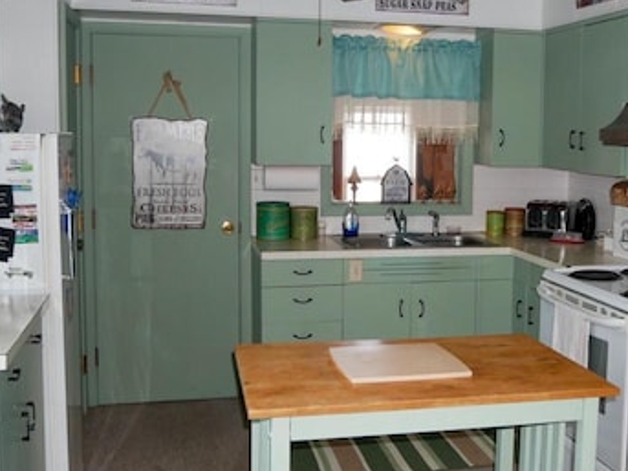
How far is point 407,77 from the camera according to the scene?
5.25 m

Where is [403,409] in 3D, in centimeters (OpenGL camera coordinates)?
(25, -48, -233)

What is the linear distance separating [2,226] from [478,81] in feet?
10.1

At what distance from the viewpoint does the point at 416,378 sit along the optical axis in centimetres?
248

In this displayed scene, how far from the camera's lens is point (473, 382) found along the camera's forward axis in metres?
2.47

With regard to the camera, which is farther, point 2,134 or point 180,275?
point 180,275

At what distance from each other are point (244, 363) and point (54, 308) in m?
1.17

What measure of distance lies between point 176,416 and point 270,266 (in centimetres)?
108

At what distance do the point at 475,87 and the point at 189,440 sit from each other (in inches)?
107

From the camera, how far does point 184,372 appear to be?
17.4 ft

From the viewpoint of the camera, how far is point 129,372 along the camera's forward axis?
5.25 meters

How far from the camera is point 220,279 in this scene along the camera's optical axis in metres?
5.26

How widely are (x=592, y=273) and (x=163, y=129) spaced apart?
2648mm

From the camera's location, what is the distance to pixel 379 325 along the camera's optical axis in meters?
4.82

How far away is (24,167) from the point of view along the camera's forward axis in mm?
3405

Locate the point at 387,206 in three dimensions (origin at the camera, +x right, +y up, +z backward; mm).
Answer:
(467, 186, -5371)

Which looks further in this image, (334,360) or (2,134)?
(2,134)

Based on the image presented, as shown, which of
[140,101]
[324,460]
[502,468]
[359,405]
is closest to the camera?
[359,405]

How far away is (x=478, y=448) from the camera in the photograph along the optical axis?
4447mm

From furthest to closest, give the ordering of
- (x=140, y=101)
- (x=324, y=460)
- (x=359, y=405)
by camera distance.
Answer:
(x=140, y=101) > (x=324, y=460) > (x=359, y=405)

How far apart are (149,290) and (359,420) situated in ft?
10.1

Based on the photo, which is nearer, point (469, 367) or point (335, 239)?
point (469, 367)

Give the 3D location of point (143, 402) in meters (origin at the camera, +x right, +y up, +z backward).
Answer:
(-1.02, -1.00, -5.27)
